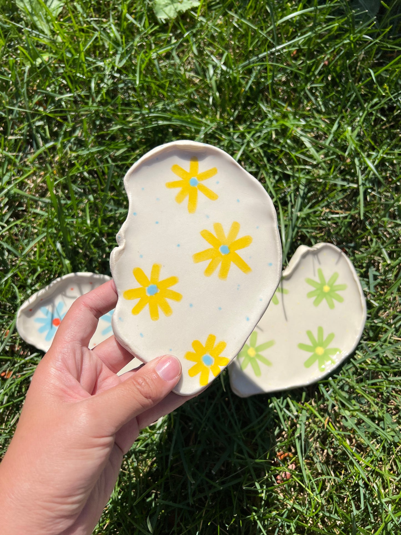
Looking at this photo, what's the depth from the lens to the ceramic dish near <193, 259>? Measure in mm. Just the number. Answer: 345
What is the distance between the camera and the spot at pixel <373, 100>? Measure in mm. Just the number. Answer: 431
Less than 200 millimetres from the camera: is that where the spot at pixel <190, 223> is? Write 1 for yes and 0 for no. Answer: 0
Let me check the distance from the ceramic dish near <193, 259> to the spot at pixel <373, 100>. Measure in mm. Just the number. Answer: 199
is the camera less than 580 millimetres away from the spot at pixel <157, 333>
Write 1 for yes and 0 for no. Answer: 1
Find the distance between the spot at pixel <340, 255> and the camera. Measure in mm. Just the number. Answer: 426
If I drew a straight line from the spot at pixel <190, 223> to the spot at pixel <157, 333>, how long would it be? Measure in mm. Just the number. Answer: 69
